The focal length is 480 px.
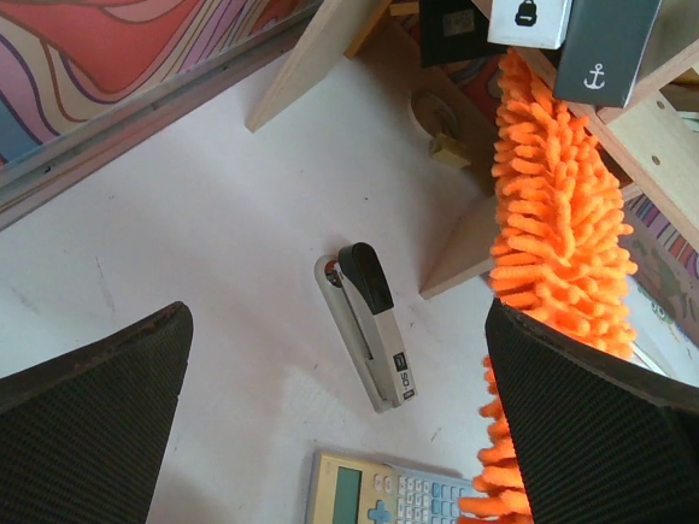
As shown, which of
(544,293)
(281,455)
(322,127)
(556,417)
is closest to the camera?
(556,417)

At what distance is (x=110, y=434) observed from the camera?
9.7 cm

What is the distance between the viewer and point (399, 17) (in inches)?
27.56

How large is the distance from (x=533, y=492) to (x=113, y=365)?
0.101 metres

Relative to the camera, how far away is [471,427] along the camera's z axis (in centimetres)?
48.2

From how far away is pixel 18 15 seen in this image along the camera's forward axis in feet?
0.945

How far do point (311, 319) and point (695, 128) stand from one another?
40.4 centimetres

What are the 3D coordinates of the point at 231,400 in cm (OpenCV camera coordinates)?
(-9.0, 10.6, 36.3)

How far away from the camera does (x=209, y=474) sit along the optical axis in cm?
33.5

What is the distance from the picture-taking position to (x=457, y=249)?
526 millimetres

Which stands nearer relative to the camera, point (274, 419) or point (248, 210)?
point (274, 419)

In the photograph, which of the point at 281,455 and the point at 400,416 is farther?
the point at 400,416

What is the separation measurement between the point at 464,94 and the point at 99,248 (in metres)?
0.581

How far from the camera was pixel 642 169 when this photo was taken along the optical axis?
0.326m

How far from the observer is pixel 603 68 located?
0.263 m

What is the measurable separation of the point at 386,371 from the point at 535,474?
301 mm

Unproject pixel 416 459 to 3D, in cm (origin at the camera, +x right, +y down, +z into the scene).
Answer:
(6.1, 18.0, 43.2)

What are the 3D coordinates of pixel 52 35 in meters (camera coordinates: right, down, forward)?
(-0.207, -0.158, 0.322)

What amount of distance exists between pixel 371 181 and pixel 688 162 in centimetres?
29.7

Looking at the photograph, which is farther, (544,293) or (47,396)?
(544,293)

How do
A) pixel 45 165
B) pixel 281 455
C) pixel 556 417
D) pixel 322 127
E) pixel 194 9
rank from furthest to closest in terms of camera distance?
pixel 322 127 → pixel 194 9 → pixel 45 165 → pixel 281 455 → pixel 556 417

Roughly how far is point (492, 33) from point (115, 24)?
290 mm

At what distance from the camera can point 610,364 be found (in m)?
0.095
